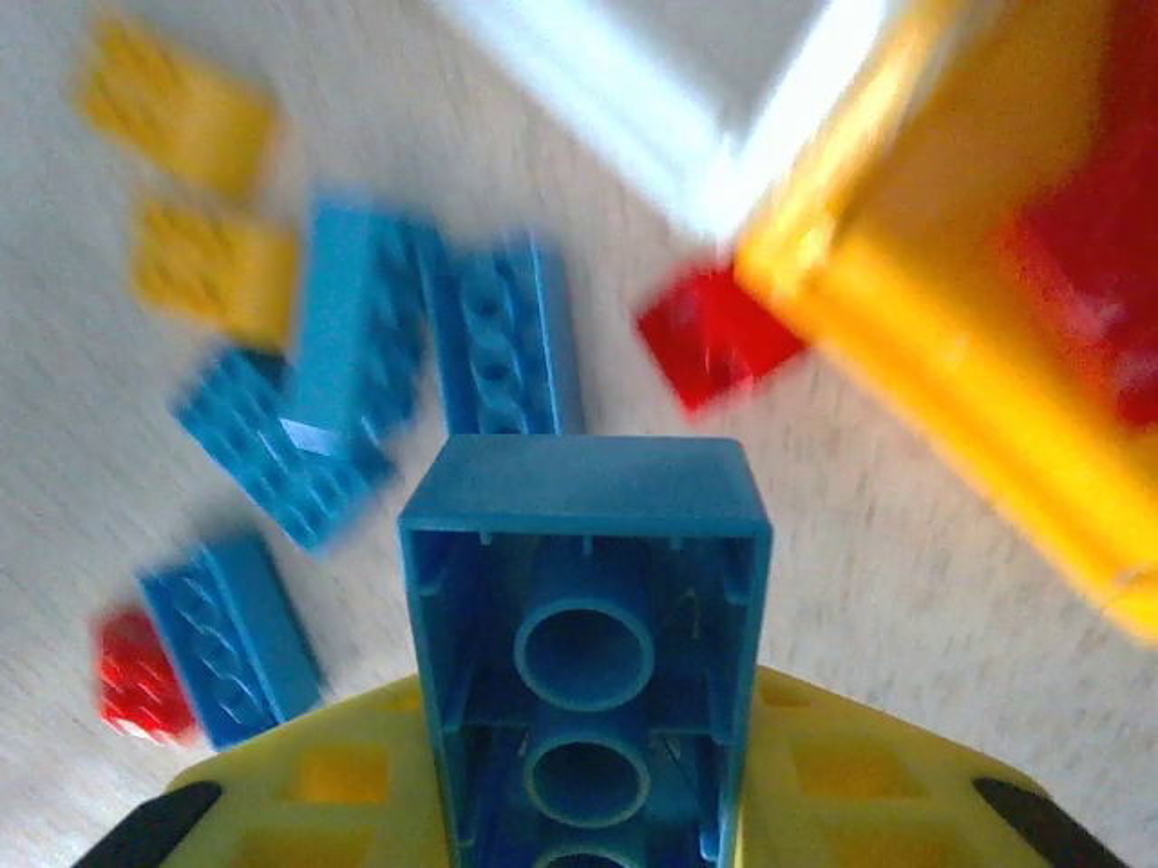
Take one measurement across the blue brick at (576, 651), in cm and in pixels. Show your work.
True size: about 3.2 cm
Edge pixels: (417, 651), (755, 651)
Size in pixels = 755 - 417 = 338 px
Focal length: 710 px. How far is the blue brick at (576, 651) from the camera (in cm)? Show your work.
Depth = focal length * true size / size in pixels = 710 * 3.2 / 338 = 6.7 cm
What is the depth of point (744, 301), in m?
0.16
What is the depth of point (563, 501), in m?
0.07
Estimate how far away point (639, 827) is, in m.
0.08
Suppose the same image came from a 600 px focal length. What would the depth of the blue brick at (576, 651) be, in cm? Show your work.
Depth = focal length * true size / size in pixels = 600 * 3.2 / 338 = 5.7 cm
